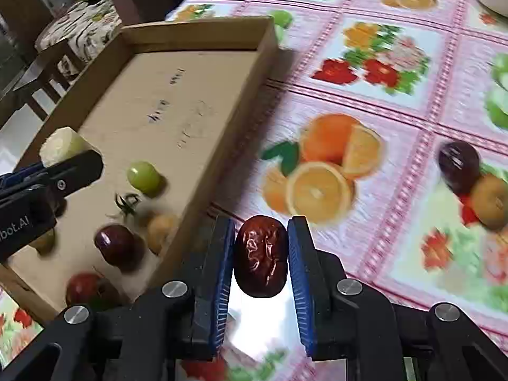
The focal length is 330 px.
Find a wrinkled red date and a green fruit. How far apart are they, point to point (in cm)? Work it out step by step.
Wrinkled red date: at (260, 255), depth ≈ 11.7 cm
Green fruit: at (144, 176), depth ≈ 22.7 cm
Gap across the image ≈ 8.5 cm
Depth gap = 22.7 - 11.7 = 11.0 cm
Distance = √(gap across the image² + depth gap²) = √(8.5² + 11.0²) = 13.9 cm
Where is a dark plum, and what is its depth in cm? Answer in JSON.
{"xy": [458, 166], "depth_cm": 16.4}
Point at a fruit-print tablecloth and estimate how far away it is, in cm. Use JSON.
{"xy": [409, 74], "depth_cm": 24.1}
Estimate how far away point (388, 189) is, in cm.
19.0
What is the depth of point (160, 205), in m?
0.23
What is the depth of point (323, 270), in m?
0.08
